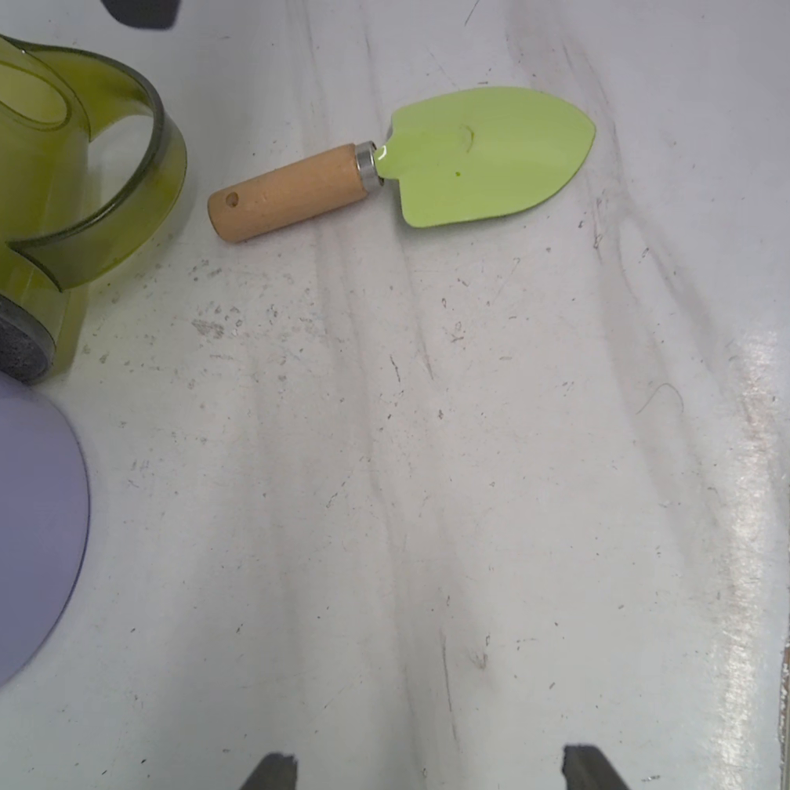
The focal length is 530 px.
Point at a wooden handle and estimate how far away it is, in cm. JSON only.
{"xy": [319, 184], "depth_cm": 24.4}
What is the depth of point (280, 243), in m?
0.266
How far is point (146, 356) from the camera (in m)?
0.267
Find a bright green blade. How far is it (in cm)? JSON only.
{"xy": [481, 151], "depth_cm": 24.1}
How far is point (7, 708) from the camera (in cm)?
24.3
